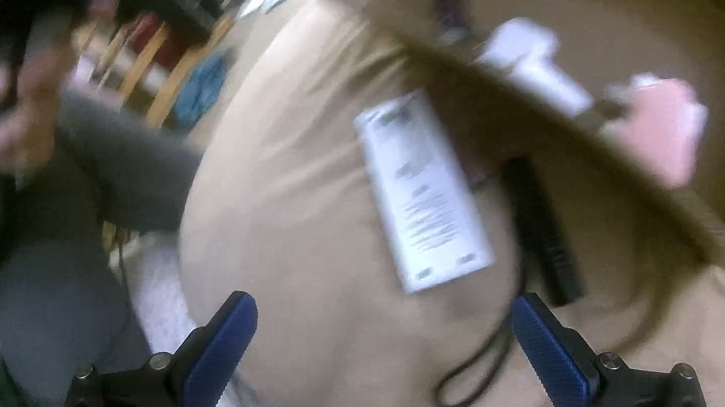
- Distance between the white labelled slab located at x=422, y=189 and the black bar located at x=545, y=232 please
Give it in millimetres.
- roughly 75 millimetres
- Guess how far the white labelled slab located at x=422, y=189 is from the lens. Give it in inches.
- roughly 7.2 inches
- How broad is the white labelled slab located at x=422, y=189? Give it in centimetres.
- roughly 5.6 centimetres
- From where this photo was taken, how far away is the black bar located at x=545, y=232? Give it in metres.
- roughly 0.150 metres
